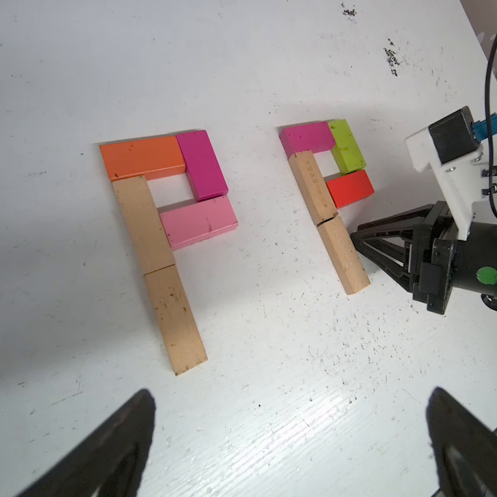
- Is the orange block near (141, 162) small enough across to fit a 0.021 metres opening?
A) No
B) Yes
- A
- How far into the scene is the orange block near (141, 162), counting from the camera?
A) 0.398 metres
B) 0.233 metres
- B
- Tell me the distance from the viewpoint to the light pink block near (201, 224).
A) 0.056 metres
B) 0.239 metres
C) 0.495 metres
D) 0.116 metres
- B
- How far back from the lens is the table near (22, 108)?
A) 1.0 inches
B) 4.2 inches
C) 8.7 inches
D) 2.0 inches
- C
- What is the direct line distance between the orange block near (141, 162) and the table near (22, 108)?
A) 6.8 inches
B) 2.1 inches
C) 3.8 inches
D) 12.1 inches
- C
